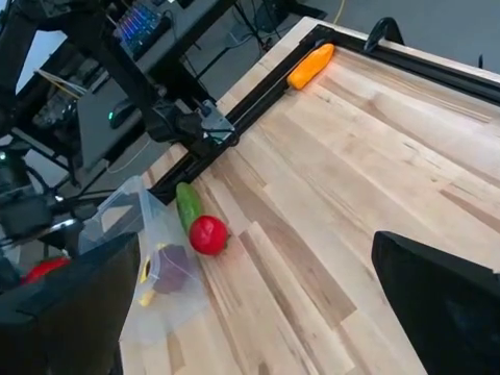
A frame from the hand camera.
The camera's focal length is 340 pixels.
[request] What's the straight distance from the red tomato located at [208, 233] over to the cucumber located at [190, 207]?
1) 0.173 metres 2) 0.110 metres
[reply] 2) 0.110 metres
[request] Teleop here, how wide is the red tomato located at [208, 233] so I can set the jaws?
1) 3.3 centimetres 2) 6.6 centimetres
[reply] 2) 6.6 centimetres
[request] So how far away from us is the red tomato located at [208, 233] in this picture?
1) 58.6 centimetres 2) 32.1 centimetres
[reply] 1) 58.6 centimetres
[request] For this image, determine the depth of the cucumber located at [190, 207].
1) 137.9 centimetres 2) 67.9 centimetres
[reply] 2) 67.9 centimetres
